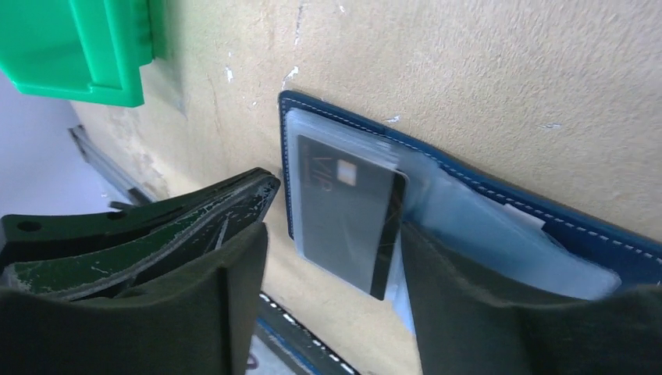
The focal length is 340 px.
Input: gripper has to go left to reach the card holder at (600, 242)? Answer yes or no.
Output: no
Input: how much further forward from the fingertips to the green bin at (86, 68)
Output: about 4.7 inches
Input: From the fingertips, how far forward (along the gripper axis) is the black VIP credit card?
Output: about 0.4 inches
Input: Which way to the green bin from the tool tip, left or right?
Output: left
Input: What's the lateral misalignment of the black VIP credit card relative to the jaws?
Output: right by 0.3 inches
